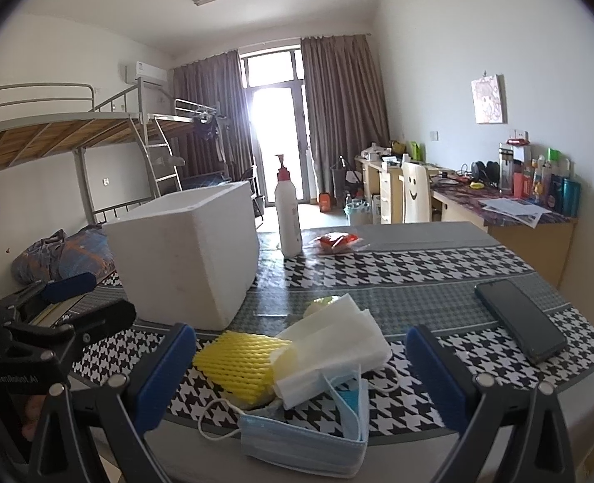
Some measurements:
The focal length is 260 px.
### Which of the two, the spot at pixel <417, 113> or the spot at pixel <105, 266>, is further from the camera?
The spot at pixel <417, 113>

### Which of the two, the spot at pixel <97, 329> or the spot at pixel <414, 168>, is further from the camera?
The spot at pixel <414, 168>

### Which of the two, the spot at pixel <438, 245> or the spot at pixel <396, 429>, is further from the camera?
The spot at pixel <438, 245>

### What depth does the camera see the spot at pixel <273, 111> at? A rough figure will do.
About 145 inches

### Measure the spot at pixel <105, 266> to the spot at pixel <414, 168>, straight line. A rough figure will do.
About 69 inches

